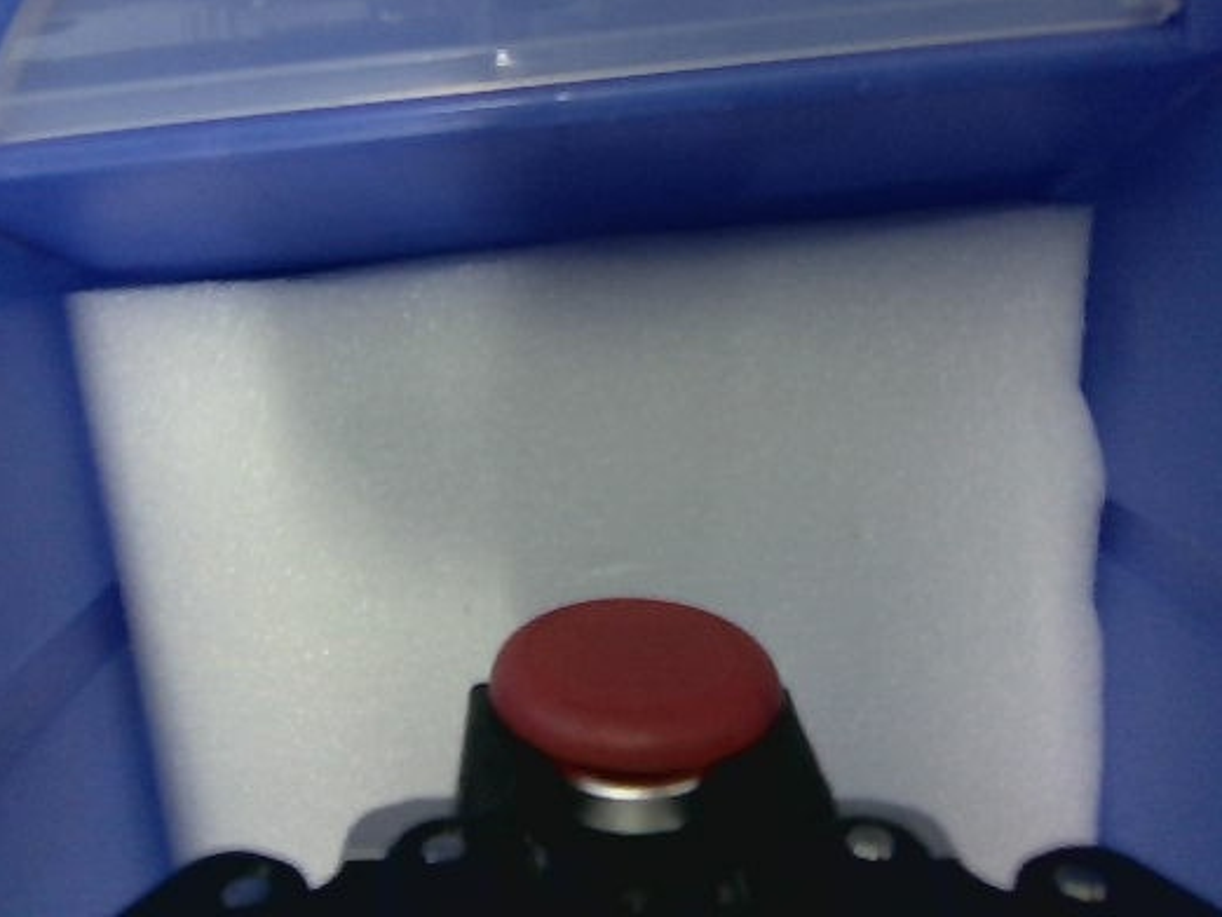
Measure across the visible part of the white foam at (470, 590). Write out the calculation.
Actual size ≈ 17.0 cm
Edges: (129, 620), (1094, 536)
Size in the image = √((1094 − 129)² + (620 − 536)²) = 969 px
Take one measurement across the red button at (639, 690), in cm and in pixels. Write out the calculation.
Actual size ≈ 3.8 cm
Edges: (489, 690), (782, 690)
Size in the image = 782 − 489 = 293 px
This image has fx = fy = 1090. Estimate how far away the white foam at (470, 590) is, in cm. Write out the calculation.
Depth = focal length × actual size / size in the image = 1090 × 17.0 / 969 = 19.1 cm
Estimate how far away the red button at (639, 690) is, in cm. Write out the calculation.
Depth = focal length × actual size / size in the image = 1090 × 3.8 / 293 = 14.1 cm
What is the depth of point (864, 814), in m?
0.116
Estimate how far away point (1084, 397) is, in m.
0.184
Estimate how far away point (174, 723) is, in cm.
19.7
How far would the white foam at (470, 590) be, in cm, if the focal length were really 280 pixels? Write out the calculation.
Depth = focal length × actual size / size in the image = 280 × 17.0 / 969 = 4.9 cm
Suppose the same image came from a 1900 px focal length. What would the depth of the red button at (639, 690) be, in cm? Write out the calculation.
Depth = focal length × actual size / size in the image = 1900 × 3.8 / 293 = 24.6 cm
